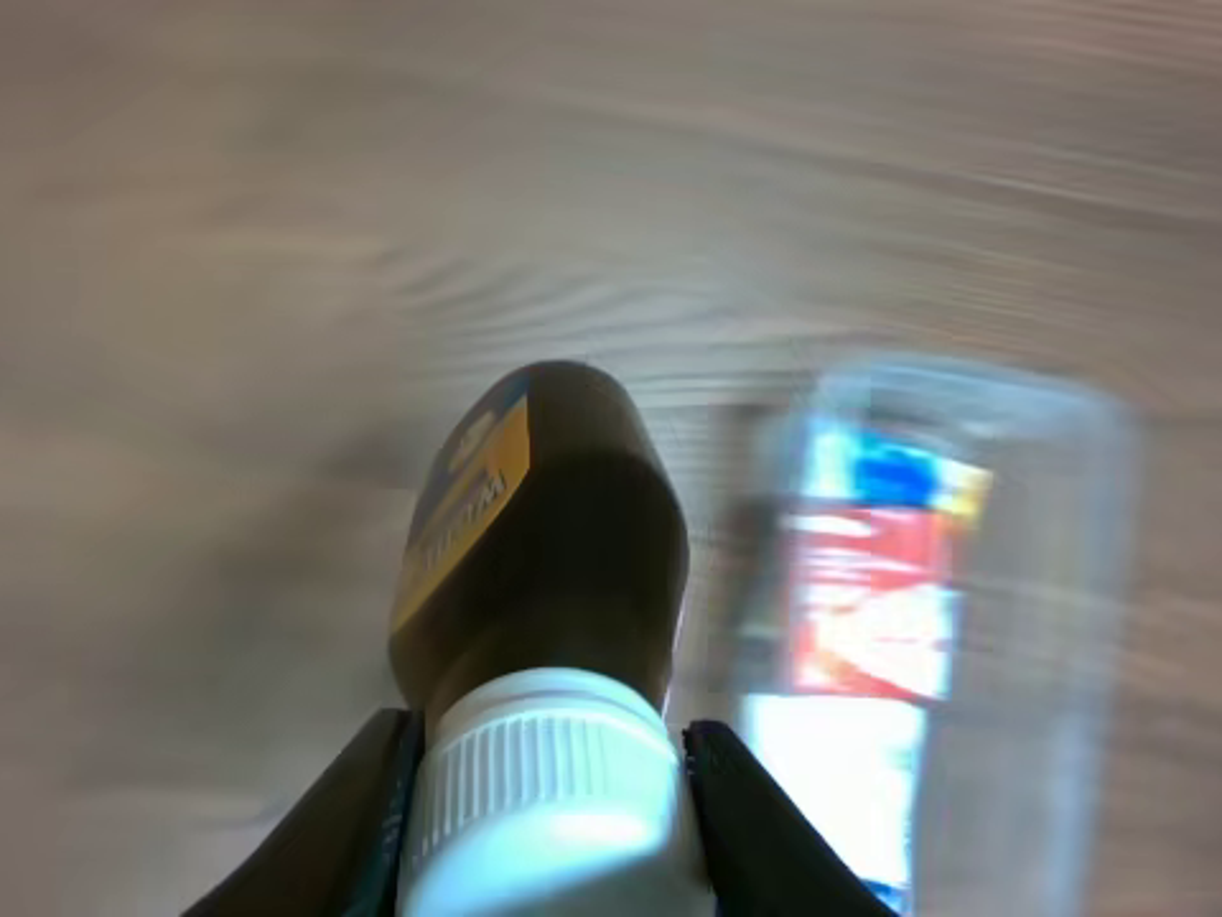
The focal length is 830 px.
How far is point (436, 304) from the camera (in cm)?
41.8
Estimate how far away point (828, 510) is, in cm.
43.4
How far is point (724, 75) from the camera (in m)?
0.435
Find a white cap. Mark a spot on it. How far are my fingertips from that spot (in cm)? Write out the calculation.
Where the fingertips would meet: pixel (540, 754), depth ≈ 9.5 cm
White cap: pixel (553, 831), depth ≈ 7.0 cm
Ahead = object depth - fingertip depth = 7.0 - 9.5 = -2.5 cm
Right of the fingertips ≈ 0.1 cm
Down from the fingertips ≈ -0.2 cm
Straight-line distance = sqrt(ahead^2 + right^2 + down^2) = sqrt((-2.5)^2 + 0.1^2 + (-0.2)^2) = 2.5 cm
